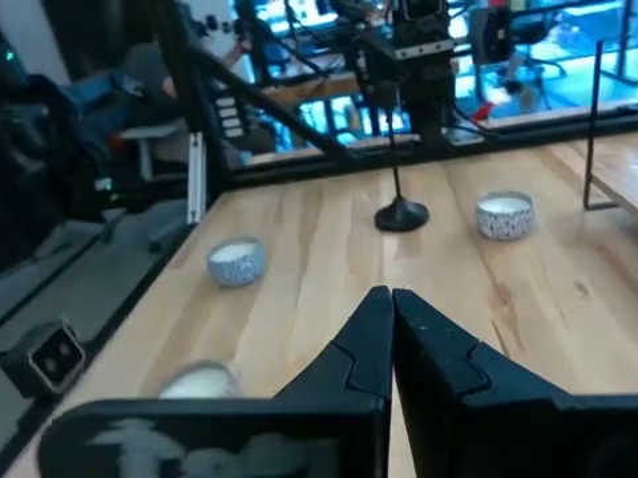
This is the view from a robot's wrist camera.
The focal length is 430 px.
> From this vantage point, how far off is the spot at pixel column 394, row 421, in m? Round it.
0.29
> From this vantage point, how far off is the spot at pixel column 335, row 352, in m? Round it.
0.07
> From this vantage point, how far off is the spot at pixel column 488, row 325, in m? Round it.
0.34
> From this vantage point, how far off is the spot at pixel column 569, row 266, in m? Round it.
0.39
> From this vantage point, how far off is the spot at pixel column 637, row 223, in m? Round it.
0.42
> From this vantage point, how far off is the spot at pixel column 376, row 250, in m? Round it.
0.49
